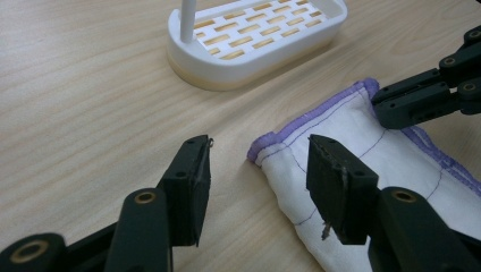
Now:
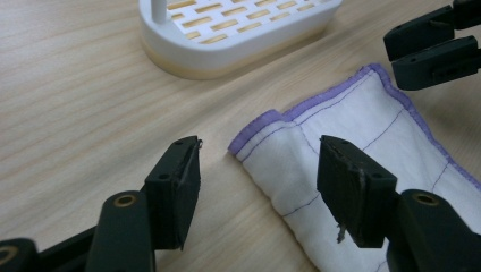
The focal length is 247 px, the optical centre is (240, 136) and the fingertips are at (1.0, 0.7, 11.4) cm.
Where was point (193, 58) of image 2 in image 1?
[214, 72]
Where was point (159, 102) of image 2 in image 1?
[186, 112]
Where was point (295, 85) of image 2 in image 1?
[306, 94]
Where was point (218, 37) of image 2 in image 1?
[236, 53]
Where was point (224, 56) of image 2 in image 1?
[241, 69]
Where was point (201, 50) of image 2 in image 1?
[221, 65]
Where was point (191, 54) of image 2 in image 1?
[212, 69]
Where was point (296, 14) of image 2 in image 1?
[305, 30]
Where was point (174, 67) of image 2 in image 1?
[197, 80]
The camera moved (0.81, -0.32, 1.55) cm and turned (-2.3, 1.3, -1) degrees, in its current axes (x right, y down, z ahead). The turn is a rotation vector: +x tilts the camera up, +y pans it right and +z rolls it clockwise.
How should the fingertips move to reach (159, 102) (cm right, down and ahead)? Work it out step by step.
In image 1: (186, 112)
Lens distortion: small
Corrected for the turn = (186, 112) rotated by (2.3, -1.3, 1) degrees = (180, 101)
Disparity in x = 180 - 159 = 21 px
Pixels from centre = 180 - 240 = -60 px
Depth = (focal length * move right - pixels from centre * move ahead) / disparity = (247 * 0.81 - (-60) * 1.55) / 21 = (200.07 - (-93)) / 21 = 293.07 / 21 = 14.0 cm
Right of the camera = (x - centre x) * depth / focal length = (159 - 240) * 14.0 / 247 = -4.6 cm
Down from the camera = (y - centre y) * depth / focal length = (102 - 136) * 14.0 / 247 = -1.9 cm
From the fingertips = (right, down, depth) - fingertips = (-4.6, -1.9, 14.0) - (1.0, 0.7, 11.4) = (-5.6, -2.6, 2.6) cm
Would the fingertips close on that exact spot? no
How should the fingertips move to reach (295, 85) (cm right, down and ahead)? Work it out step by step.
In image 1: (306, 94)
Lens distortion: small
Corrected for the turn = (306, 94) rotated by (2.3, -1.3, 1) degrees = (301, 85)
Disparity in x = 301 - 295 = 6 px, too small to triangulate
Depth by eye ≈ 17.0 cm
Right of the camera = (x - centre x) * depth / focal length = (295 - 240) * 17.0 / 247 = 3.8 cm
Down from the camera = (y - centre y) * depth / focal length = (85 - 136) * 17.0 / 247 = -3.5 cm
From the fingertips = (right, down, depth) - fingertips = (3.8, -3.5, 17.0) - (1.0, 0.7, 11.4) = (2.8, -4.2, 5.6) cm
Would the fingertips close on that exact spot? no
